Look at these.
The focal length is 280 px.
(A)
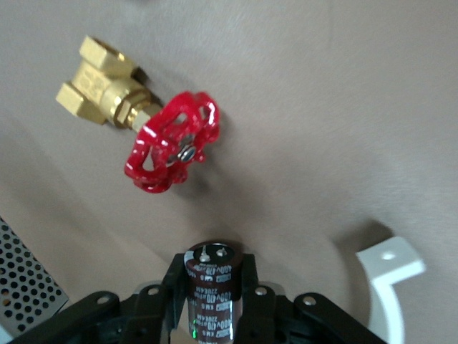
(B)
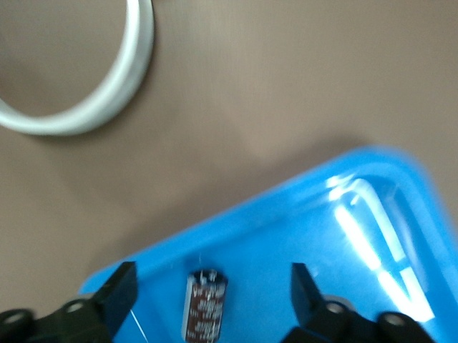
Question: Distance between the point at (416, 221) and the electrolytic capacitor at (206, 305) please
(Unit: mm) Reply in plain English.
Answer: The 3D distance between the point at (416, 221) and the electrolytic capacitor at (206, 305) comes to 151 mm.

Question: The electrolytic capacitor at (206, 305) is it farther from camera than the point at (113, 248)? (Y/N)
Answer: N.

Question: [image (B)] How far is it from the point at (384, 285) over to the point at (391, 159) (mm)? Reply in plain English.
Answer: The real-world distance between the point at (384, 285) and the point at (391, 159) is approximately 99 mm.

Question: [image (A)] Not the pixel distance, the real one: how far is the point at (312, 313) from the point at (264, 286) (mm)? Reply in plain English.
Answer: The direct distance between the point at (312, 313) and the point at (264, 286) works out to 24 mm.

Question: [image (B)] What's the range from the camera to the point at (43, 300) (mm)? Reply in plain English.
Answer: The point at (43, 300) has a depth from the camera of 243 mm.

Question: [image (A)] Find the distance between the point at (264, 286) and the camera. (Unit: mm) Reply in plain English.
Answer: The camera is separated from the point at (264, 286) by 121 mm.

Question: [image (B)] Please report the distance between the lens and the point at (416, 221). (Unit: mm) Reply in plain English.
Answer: Looking through the camera, the point at (416, 221) is about 174 mm away.

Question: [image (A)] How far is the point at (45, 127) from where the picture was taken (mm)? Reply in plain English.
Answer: Relative to the camera, the point at (45, 127) sits at a depth of 156 mm.

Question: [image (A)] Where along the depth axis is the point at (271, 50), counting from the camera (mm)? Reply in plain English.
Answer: The point at (271, 50) sits 137 mm from the camera.

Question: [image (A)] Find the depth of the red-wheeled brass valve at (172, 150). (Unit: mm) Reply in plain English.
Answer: Along the camera's viewing axis, the red-wheeled brass valve at (172, 150) is 109 mm out.

